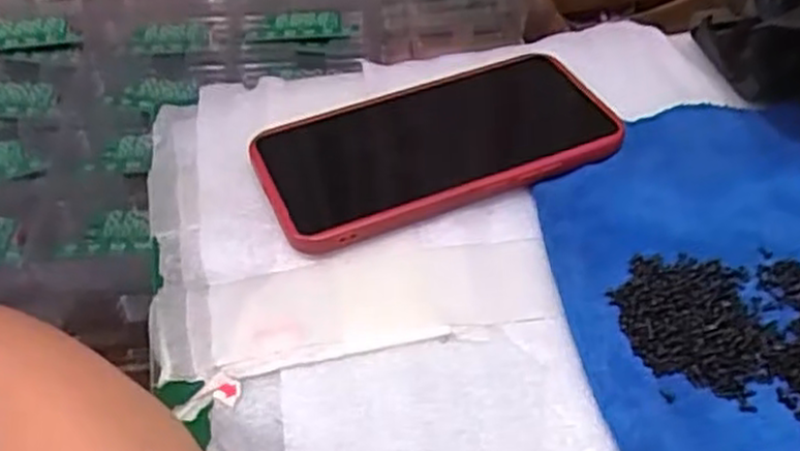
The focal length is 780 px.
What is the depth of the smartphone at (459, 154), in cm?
36.7
